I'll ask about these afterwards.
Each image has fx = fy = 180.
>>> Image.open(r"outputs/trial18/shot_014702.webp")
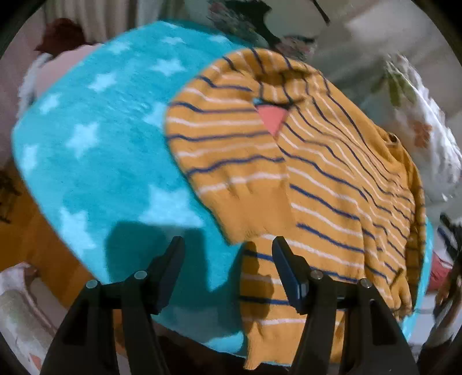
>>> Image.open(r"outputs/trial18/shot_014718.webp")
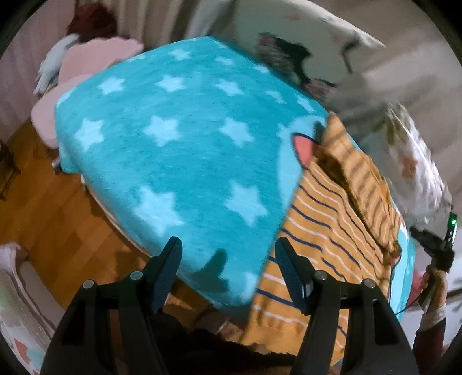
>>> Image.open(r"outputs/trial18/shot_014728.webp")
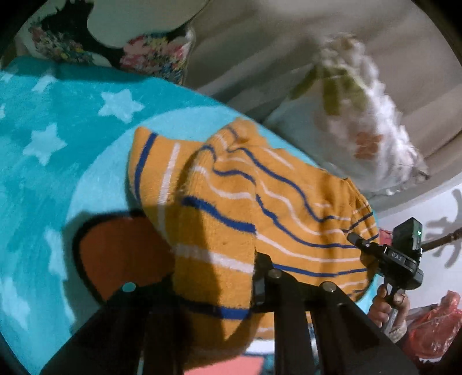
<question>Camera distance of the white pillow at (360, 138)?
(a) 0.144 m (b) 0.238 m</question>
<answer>(b) 0.238 m</answer>
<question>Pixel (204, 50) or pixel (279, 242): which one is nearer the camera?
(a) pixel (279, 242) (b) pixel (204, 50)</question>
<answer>(a) pixel (279, 242)</answer>
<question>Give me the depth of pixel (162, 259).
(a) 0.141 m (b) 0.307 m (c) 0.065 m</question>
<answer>(a) 0.141 m</answer>
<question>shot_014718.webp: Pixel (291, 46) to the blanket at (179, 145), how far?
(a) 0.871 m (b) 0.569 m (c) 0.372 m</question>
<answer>(c) 0.372 m</answer>
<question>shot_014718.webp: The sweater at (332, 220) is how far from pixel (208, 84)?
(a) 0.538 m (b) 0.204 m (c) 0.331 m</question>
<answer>(c) 0.331 m</answer>
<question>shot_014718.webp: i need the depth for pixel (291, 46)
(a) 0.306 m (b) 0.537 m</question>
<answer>(a) 0.306 m</answer>
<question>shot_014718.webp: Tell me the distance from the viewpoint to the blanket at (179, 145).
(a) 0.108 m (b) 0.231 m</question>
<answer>(b) 0.231 m</answer>
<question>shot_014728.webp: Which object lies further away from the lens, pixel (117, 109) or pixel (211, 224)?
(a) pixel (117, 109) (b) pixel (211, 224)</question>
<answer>(a) pixel (117, 109)</answer>
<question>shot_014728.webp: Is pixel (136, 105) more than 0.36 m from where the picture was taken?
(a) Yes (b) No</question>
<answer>(b) No</answer>
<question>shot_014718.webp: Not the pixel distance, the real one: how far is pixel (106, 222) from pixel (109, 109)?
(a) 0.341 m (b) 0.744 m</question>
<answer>(b) 0.744 m</answer>
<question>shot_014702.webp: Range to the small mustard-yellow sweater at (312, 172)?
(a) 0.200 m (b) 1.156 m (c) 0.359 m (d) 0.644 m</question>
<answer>(a) 0.200 m</answer>
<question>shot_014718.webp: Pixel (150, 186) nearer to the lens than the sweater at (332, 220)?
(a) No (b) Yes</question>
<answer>(b) Yes</answer>
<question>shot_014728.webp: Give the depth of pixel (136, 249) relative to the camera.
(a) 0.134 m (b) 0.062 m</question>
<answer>(a) 0.134 m</answer>
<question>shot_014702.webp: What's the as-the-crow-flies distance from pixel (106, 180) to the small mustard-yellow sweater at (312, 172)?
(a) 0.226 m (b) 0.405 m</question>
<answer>(a) 0.226 m</answer>
